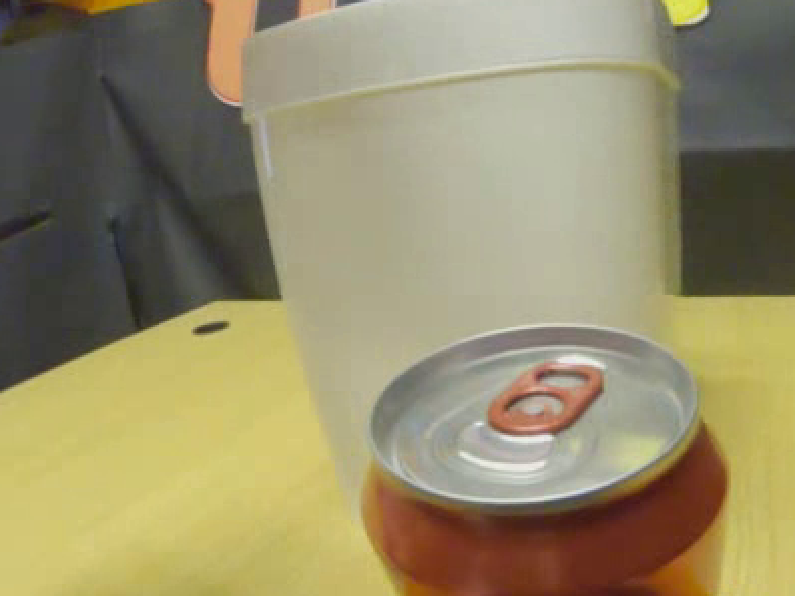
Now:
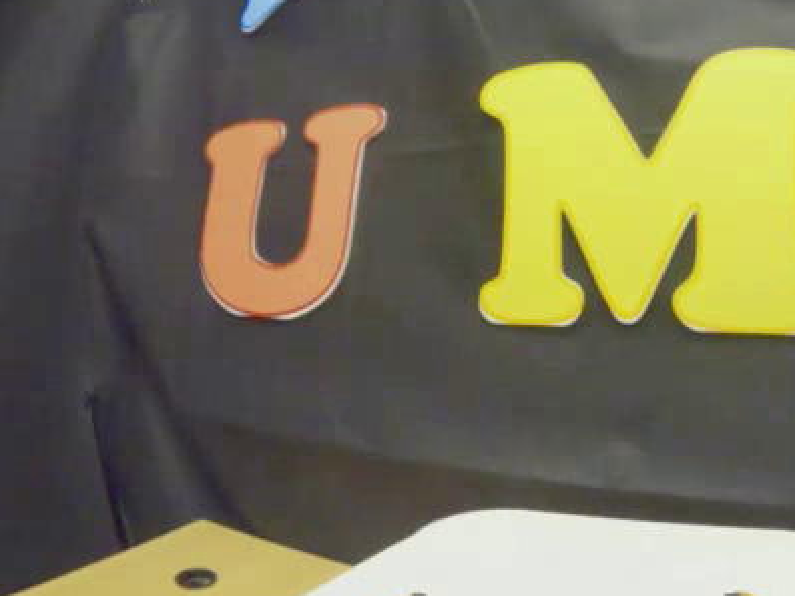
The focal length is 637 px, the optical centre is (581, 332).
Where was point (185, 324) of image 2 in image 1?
[197, 131]
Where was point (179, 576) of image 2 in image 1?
[195, 330]
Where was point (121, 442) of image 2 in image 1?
[141, 254]
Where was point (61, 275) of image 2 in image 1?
[83, 122]
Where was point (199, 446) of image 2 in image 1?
[211, 233]
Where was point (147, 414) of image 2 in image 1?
[164, 222]
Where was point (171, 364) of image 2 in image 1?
[185, 168]
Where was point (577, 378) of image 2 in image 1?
hidden
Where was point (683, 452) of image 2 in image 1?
hidden
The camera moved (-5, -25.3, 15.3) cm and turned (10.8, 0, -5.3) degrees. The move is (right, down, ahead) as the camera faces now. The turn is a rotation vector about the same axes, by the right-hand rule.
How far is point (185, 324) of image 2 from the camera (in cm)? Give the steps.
Same point in image 1: (197, 131)
Lens distortion: too large to triangulate
Depth by eye ~ 77.2 cm
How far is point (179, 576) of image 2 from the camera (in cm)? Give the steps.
Same point in image 1: (195, 330)
Lens distortion: too large to triangulate
Depth by eye ~ 62.5 cm
